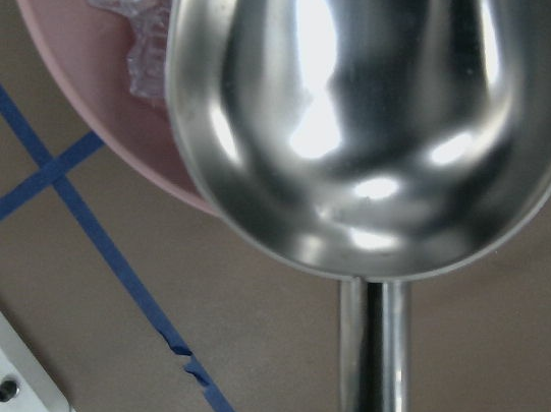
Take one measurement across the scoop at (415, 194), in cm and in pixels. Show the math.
Physical span: about 8.7 cm
Edge pixels: (203, 194), (548, 194)
Span in pixels = 548 - 203 = 345 px
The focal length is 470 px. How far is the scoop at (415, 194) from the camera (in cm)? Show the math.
Distance = focal length * physical span / span in pixels = 470 * 8.7 / 345 = 11.9 cm
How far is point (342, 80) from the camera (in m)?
0.12
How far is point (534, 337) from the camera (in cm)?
24.5
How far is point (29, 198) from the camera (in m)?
0.26
